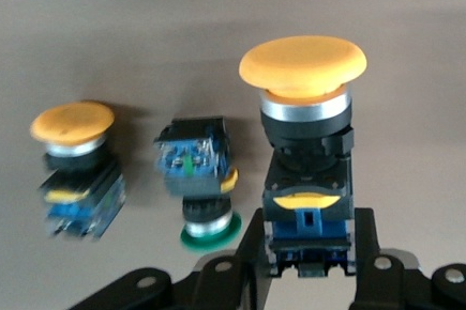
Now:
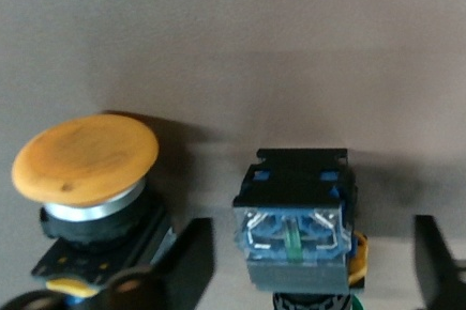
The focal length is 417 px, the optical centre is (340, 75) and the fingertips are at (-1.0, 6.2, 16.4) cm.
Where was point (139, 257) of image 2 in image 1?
[101, 184]
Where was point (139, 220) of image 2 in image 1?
[102, 160]
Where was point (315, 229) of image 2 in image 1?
[198, 153]
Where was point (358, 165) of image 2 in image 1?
[229, 125]
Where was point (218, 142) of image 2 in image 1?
[149, 117]
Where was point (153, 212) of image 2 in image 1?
[110, 160]
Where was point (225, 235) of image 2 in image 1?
[153, 167]
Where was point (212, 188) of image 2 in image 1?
[147, 147]
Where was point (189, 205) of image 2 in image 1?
[133, 160]
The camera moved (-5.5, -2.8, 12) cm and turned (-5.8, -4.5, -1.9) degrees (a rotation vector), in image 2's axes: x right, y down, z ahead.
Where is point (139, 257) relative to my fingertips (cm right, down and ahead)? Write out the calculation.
Match in image 1: (101, 184)
Lens distortion: small
Without the rotation = (101, 184) rotated by (5.8, 4.5, 1.9) degrees = (144, 130)
Parallax in y = 130 - 257 = -127 px
Pixels from centre = 130 - 75 = 55 px
Depth = (focal length * move down - pixels from centre * move ahead) / parallax = (417 * (-2.8) - 55 * 12) / (-127) = (-1167.6 - 660) / (-127) = -1827.6 / (-127) = 14.4 cm
Right of the camera = (x - centre x) * depth / focal length = (139 - 340) * 14.4 / 417 = -6.9 cm
Down from the camera = (y - centre y) * depth / focal length = (257 - 75) * 14.4 / 417 = 6.3 cm
Offset = (right, down, depth) - fingertips = (-6.9, 6.3, 14.4) - (-1.0, 6.2, 16.4) = (-5.9, 0.1, -2.0) cm
Is that point where the fingertips would close? no
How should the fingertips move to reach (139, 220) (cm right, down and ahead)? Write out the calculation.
Match in image 1: (102, 160)
Lens distortion: small
Without the rotation = (102, 160) rotated by (5.8, 4.5, 1.9) degrees = (145, 107)
Parallax in y = 107 - 220 = -113 px
Pixels from centre = 107 - 75 = 32 px
Depth = (focal length * move down - pixels from centre * move ahead) / parallax = (417 * (-2.8) - 32 * 12) / (-113) = (-1167.6 - 384) / (-113) = -1551.6 / (-113) = 13.7 cm
Right of the camera = (x - centre x) * depth / focal length = (139 - 340) * 13.7 / 417 = -6.6 cm
Down from the camera = (y - centre y) * depth / focal length = (220 - 75) * 13.7 / 417 = 4.8 cm
Offset = (right, down, depth) - fingertips = (-6.6, 4.8, 13.7) - (-1.0, 6.2, 16.4) = (-5.6, -1.4, -2.7) cm
Is that point where the fingertips would close? no
